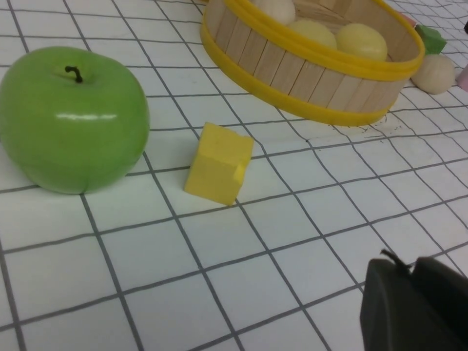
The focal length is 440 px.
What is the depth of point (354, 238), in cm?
30.5
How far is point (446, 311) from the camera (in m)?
0.093
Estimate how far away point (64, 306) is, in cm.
20.8
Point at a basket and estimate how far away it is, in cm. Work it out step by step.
Pixel: (338, 88)
Edges: (215, 62), (420, 62)
Apparent size = 420 - 215 = 205 px
Real size ≈ 18.8 cm
Depth = focal length × real size / apparent size = 440 × 18.8 / 205 = 40.4 cm
